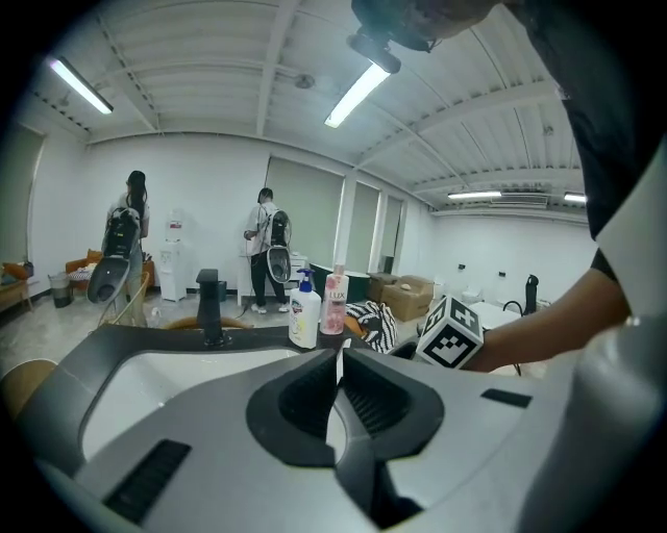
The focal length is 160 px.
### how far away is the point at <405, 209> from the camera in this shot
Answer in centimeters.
It's about 381.0 cm away.

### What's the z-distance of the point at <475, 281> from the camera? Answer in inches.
About 130.1 in.

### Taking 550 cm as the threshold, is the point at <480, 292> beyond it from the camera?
no

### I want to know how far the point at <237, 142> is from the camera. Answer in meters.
1.967 m or so.

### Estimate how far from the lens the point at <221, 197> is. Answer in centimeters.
Looks like 209.0 cm.

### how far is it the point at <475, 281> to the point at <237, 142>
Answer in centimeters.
Somewhere around 602.7 cm.

